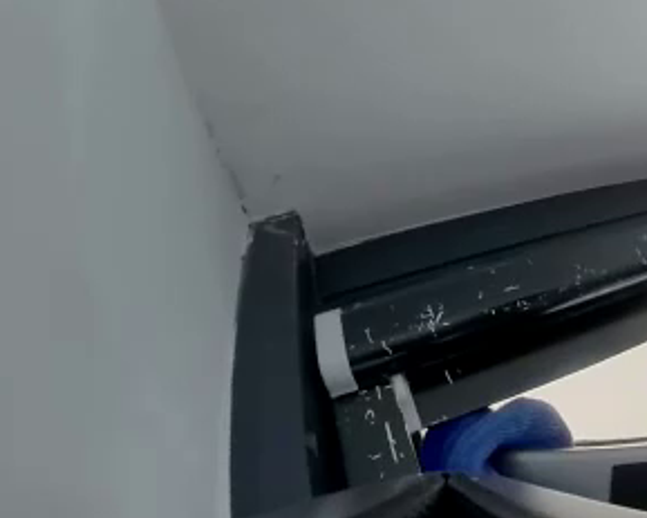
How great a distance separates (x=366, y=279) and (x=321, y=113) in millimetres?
119

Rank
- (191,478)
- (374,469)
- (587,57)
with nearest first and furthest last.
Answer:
(191,478) → (374,469) → (587,57)

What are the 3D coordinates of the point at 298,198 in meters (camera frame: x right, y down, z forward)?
(-0.019, -0.046, 0.267)

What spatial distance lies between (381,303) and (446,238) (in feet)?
0.36

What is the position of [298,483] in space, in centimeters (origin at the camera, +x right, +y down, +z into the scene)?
(-1.4, 8.4, 11.7)

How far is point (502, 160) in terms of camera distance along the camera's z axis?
0.25 meters

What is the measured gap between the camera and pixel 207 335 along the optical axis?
0.17 meters

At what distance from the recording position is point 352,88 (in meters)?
0.22

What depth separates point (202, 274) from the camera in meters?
0.18

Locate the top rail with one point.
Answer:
[623, 259]

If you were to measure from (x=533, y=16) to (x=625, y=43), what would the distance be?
0.297 ft

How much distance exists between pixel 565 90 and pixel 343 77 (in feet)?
0.56

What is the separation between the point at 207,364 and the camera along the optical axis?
0.507ft

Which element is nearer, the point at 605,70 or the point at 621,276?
the point at 621,276

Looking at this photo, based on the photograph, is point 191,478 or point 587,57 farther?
point 587,57

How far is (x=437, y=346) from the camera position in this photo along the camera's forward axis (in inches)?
6.30

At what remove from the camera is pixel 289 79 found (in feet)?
0.70

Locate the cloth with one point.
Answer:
[489, 442]

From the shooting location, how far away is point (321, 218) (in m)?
0.28
